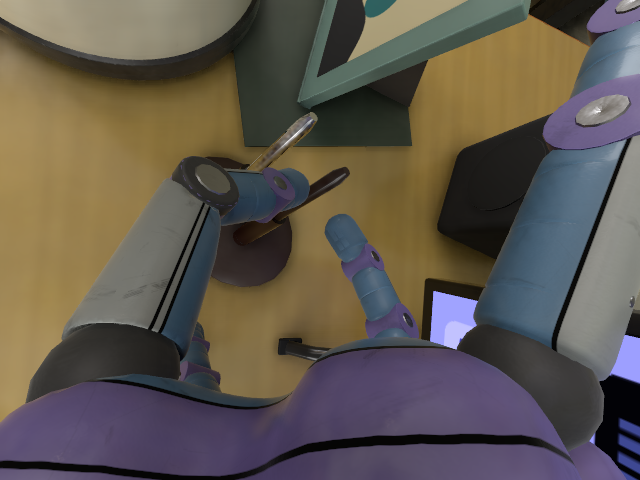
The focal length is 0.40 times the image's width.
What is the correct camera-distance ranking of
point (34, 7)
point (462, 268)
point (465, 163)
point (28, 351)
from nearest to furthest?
point (34, 7)
point (28, 351)
point (465, 163)
point (462, 268)

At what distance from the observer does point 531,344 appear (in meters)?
0.048

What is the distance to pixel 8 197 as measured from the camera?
0.211m

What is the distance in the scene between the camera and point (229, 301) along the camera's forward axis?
0.867 ft

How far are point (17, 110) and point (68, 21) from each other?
9.3cm

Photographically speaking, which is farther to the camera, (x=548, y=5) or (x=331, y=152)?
(x=548, y=5)

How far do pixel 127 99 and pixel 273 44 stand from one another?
14.9cm

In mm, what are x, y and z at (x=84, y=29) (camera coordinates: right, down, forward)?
(-158, -141, 182)

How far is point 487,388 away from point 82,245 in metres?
0.293

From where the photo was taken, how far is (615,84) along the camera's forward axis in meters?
0.063

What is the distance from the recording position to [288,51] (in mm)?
283

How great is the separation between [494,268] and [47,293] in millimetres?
304

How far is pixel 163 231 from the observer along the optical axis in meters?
0.068

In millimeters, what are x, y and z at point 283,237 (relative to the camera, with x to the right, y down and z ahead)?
(-36, -2, 269)

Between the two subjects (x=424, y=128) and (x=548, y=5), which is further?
(x=548, y=5)

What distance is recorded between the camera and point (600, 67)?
2.68 inches

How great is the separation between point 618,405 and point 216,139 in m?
0.328

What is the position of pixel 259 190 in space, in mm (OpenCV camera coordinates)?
(-25, -20, 112)

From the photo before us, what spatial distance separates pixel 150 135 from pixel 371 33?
21.0cm

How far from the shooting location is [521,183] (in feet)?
0.826

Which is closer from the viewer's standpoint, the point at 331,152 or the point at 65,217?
the point at 65,217

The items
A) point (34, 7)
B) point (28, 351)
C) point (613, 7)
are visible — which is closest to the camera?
point (613, 7)

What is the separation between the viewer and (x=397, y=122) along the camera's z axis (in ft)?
1.071
